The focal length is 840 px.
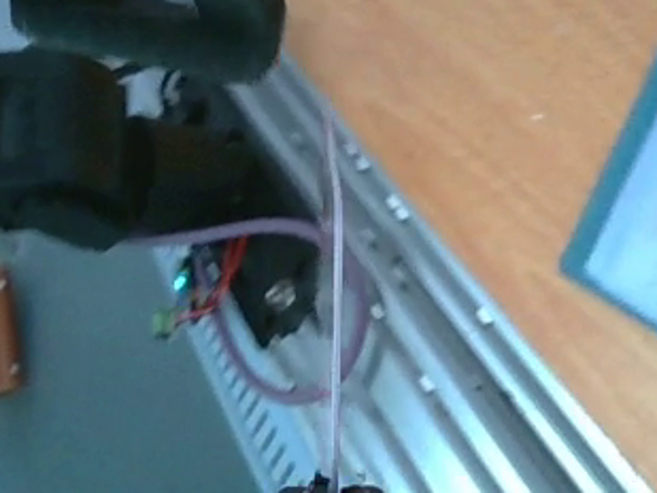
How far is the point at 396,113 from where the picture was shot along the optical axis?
0.383 metres

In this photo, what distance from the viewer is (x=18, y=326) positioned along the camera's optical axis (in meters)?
0.716

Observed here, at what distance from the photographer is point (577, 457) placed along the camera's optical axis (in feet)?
0.966

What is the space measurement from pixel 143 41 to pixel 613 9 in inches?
7.99

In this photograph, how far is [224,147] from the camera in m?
0.445

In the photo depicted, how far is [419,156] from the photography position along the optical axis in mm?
368

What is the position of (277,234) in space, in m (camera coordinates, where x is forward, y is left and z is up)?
(0.424, 0.026, 0.006)

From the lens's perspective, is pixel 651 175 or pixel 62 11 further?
pixel 651 175

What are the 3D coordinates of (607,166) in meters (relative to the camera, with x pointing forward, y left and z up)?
(0.286, -0.095, 0.027)

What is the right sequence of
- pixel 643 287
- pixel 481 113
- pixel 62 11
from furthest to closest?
pixel 481 113, pixel 643 287, pixel 62 11

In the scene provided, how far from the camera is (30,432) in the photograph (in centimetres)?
68.9

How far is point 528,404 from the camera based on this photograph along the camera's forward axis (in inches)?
12.34

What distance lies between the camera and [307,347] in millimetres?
413

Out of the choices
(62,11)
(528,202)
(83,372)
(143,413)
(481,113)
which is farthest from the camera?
(83,372)

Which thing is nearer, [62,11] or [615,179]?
[62,11]

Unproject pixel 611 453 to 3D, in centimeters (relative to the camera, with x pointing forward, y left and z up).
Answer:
(28.3, -9.6, -7.0)

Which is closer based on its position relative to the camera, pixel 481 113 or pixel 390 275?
pixel 481 113

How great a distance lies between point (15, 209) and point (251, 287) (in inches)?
4.87

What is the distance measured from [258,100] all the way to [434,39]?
139 millimetres

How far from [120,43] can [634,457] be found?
0.212 meters

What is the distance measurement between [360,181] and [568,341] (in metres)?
0.141

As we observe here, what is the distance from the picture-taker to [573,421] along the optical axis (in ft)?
0.971

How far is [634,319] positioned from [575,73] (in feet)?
0.307
